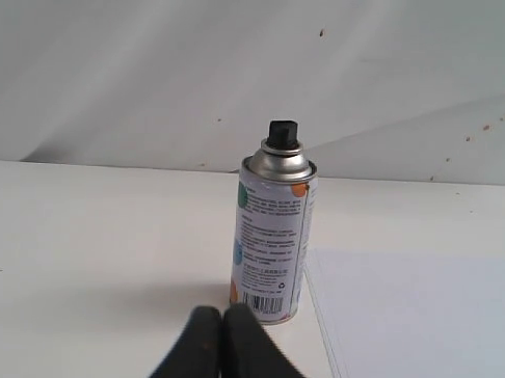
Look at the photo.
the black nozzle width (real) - 2.1 centimetres
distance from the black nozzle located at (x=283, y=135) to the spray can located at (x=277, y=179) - 3.4 centimetres
